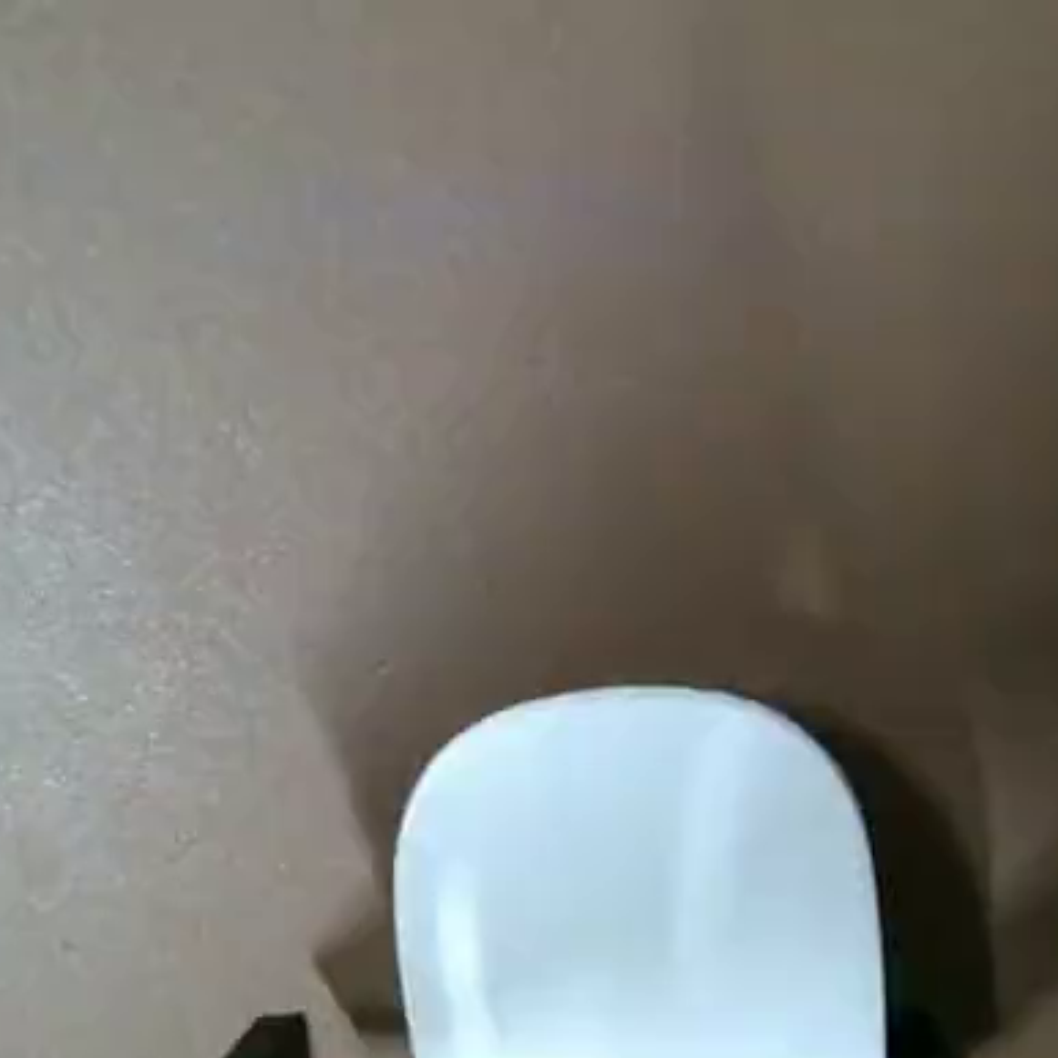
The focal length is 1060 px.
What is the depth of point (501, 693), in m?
0.131
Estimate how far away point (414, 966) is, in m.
0.127
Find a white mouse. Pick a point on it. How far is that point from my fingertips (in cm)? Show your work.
Where the fingertips would meet: at (601, 1031), depth ≈ 15.6 cm
White mouse: at (641, 928), depth ≈ 12.3 cm
Ahead = object depth − fingertip depth = 12.3 − 15.6 = -3.3 cm
Right of the fingertips ≈ 0.6 cm
Down from the fingertips ≈ -2.4 cm
Distance = √(ahead² + right² + down²) = √((-3.3)² + 0.6² + (-2.4)²) = 4.1 cm
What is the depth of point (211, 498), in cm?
12.1
